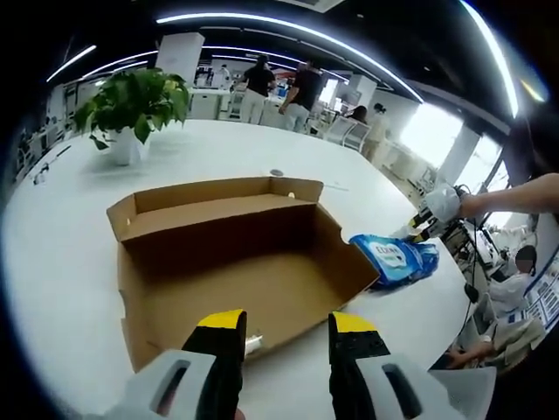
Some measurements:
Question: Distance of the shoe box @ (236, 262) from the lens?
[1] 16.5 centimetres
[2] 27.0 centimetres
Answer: [2]

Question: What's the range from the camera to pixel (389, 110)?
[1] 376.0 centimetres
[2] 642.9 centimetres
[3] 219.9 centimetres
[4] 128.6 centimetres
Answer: [1]

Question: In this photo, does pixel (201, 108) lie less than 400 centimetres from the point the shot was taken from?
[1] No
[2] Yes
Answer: [2]

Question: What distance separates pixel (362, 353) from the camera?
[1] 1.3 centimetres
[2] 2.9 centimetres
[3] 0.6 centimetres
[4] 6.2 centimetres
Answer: [4]

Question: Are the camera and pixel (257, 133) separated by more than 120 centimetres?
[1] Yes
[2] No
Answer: [2]

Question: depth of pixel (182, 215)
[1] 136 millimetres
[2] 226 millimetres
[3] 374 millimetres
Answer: [2]

